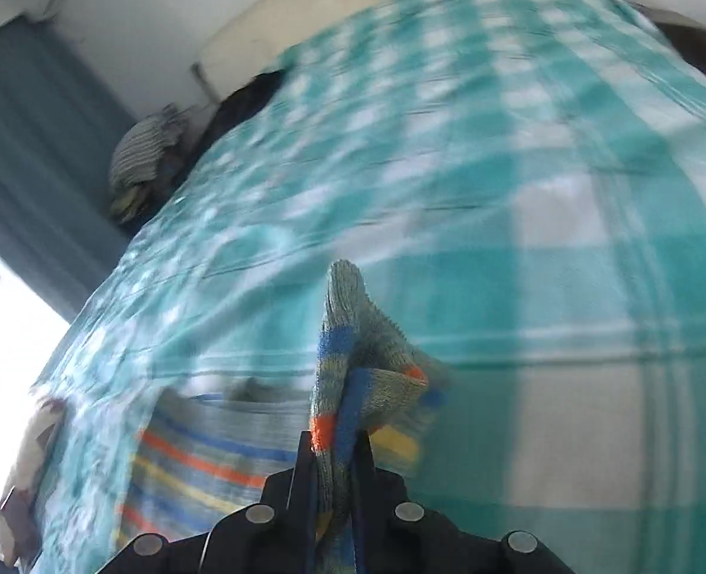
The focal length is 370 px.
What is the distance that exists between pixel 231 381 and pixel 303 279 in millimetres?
117

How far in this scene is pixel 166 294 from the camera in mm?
581

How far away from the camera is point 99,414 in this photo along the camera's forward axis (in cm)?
40.6

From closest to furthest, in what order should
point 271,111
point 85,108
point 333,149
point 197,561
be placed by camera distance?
point 197,561 → point 333,149 → point 271,111 → point 85,108

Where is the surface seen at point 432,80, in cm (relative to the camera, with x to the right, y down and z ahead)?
(16.7, -43.6, 66.1)

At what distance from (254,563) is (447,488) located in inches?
5.32

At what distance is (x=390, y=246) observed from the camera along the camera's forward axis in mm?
307

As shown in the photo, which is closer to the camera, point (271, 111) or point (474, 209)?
point (474, 209)

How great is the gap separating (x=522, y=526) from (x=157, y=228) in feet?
4.092

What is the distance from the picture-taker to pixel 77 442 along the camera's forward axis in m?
0.420

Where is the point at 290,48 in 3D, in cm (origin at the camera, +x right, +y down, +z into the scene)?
(-22.1, -94.6, 118.4)

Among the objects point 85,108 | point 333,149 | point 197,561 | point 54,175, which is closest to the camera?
point 197,561

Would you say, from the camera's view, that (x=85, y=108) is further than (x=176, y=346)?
Yes

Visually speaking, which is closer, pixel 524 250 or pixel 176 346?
pixel 524 250

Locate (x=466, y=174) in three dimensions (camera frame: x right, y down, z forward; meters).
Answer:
(0.116, -0.118, 0.350)

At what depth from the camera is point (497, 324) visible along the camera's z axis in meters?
0.211

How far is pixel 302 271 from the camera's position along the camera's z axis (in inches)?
13.77

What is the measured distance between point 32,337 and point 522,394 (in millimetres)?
2471

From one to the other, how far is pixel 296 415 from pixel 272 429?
0.025 meters

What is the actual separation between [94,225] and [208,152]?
819 mm

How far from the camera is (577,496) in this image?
0.125 metres

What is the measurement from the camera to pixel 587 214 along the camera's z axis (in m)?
0.227

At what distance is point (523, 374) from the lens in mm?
182
